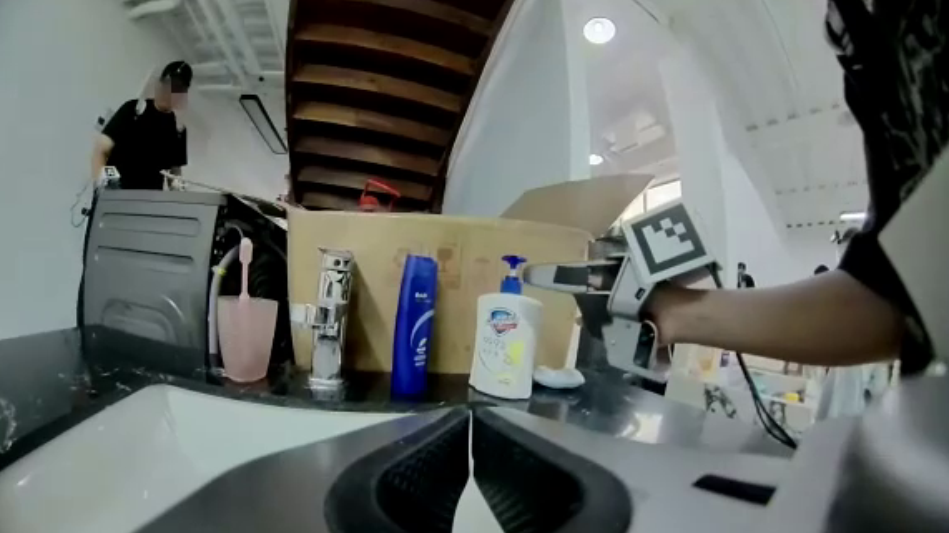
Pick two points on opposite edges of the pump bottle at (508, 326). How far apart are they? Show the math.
Physical span: about 8.3 cm
Opposite edges: (478, 322), (537, 331)
Apparent span = sqrt((537 - 478)^2 + (331 - 322)^2) = 60 px
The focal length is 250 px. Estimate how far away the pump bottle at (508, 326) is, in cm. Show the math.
Distance = focal length * physical span / apparent span = 250 * 8.3 / 60 = 34.6 cm
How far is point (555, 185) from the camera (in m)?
0.841
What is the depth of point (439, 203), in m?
2.488
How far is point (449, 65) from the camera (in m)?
1.336
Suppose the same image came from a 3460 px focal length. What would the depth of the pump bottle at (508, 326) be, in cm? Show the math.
Distance = focal length * physical span / apparent span = 3460 * 8.3 / 60 = 478.6 cm
